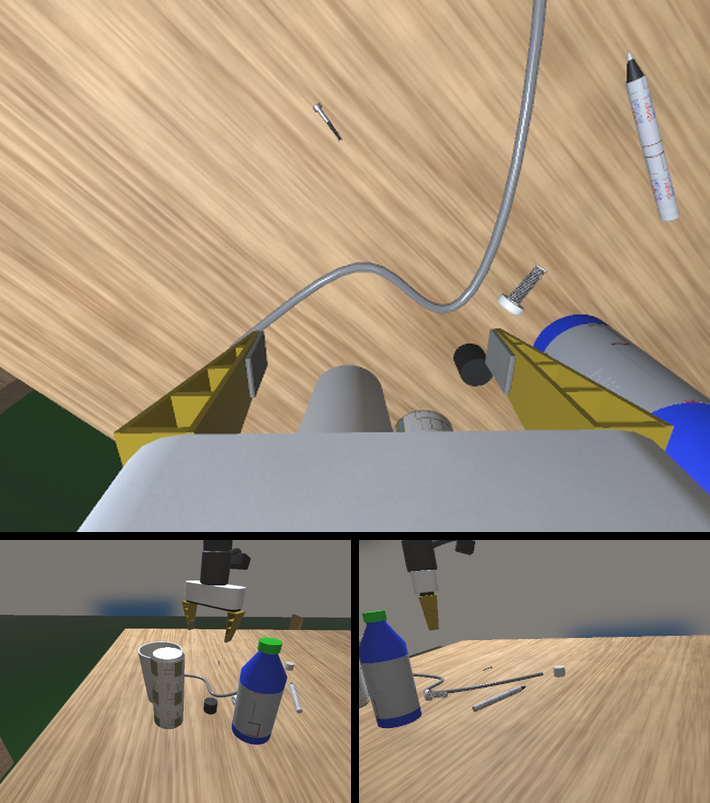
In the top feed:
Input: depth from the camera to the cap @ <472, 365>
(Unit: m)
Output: 0.258 m
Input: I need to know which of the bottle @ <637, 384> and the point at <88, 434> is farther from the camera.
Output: the point at <88, 434>
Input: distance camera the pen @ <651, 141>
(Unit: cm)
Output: 21.5 cm
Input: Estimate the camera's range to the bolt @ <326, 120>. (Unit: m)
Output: 0.219 m
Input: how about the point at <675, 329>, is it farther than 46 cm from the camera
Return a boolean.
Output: false
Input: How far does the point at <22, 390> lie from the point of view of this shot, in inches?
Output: 47.3 in
